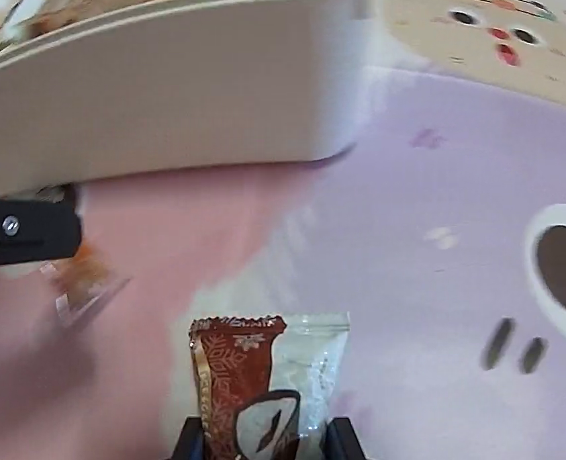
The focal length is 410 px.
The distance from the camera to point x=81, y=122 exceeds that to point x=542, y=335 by 2.0 centimetres.
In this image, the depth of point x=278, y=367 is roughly 10.9 centimetres.
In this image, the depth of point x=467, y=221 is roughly 15.4 centimetres.
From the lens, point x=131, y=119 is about 14.8 centimetres away.
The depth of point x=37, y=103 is 13.4 centimetres.
